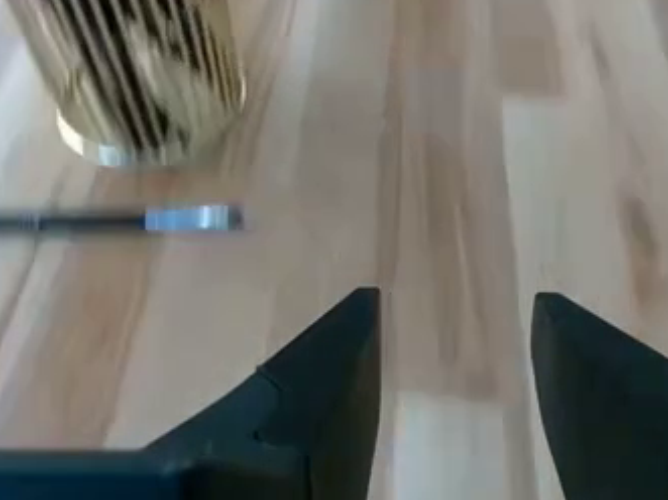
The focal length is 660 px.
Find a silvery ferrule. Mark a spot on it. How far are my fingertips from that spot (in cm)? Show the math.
Where the fingertips would meet: at (471, 325), depth ≈ 11.0 cm
Silvery ferrule: at (188, 218), depth ≈ 25.0 cm
Ahead = object depth - fingertip depth = 25.0 - 11.0 = 14.0 cm
Right of the fingertips ≈ -9.5 cm
Down from the fingertips ≈ -1.6 cm
Straight-line distance = √(ahead² + right² + down²) = √(14.0² + (-9.5)² + (-1.6)²) = 17.0 cm
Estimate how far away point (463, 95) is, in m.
0.302
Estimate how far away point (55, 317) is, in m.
0.223
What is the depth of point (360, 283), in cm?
23.9
